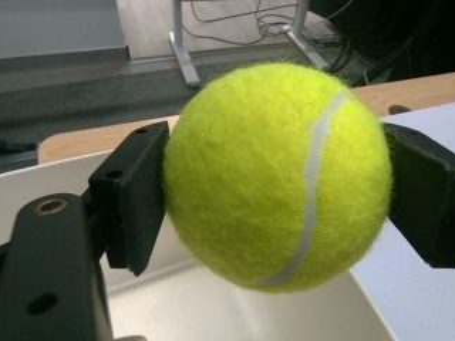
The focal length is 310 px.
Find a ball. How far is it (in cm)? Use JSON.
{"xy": [276, 166], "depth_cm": 5.8}
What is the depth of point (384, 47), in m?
1.788
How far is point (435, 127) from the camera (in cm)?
48.5
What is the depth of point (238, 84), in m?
0.065
